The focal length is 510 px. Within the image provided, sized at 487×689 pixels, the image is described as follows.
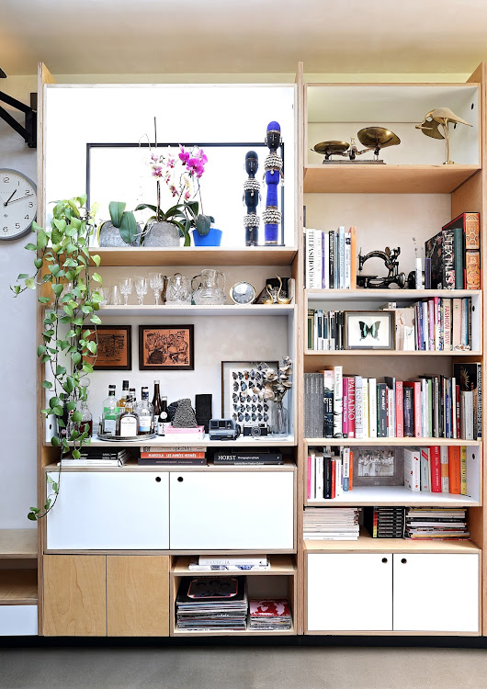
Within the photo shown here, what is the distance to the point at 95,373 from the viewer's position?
107 inches

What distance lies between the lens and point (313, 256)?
2404 mm

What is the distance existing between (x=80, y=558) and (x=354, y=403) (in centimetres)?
147

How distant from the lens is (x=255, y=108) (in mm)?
2635

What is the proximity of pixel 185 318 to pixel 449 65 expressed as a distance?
198 centimetres

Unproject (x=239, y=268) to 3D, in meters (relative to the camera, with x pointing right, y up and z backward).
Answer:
(-0.02, 0.41, -2.73)

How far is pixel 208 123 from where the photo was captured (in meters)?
2.71

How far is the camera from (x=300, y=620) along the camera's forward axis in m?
2.35

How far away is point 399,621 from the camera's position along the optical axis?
2.35m

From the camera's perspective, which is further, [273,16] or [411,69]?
[411,69]

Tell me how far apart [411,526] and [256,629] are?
2.90ft

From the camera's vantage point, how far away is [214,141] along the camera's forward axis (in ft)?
8.89

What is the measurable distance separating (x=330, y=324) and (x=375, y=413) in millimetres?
484

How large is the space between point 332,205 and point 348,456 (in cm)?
134

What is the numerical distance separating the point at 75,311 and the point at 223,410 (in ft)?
2.97

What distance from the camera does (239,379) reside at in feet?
8.79

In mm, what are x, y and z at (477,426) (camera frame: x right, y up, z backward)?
(1101, -387, -2381)

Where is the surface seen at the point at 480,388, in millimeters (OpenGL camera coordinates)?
(1108, -204, -2369)

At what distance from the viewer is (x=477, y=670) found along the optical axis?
7.39 feet
